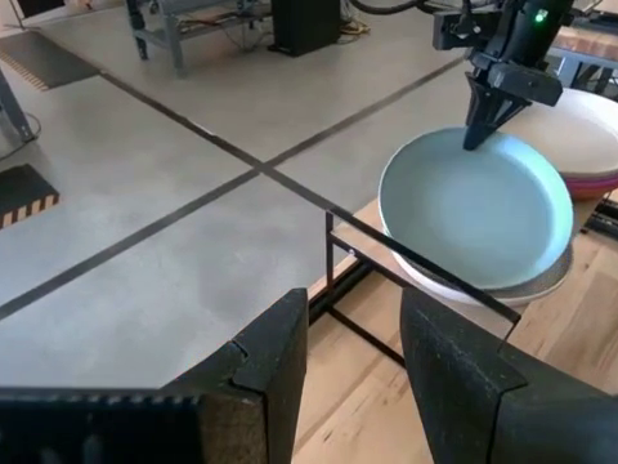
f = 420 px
Question: How far from the tips of my gripper is the cream plate at [550, 279]? Reply in plain English.
Answer: The gap between the jaw tips and the cream plate at [550, 279] is about 342 mm.

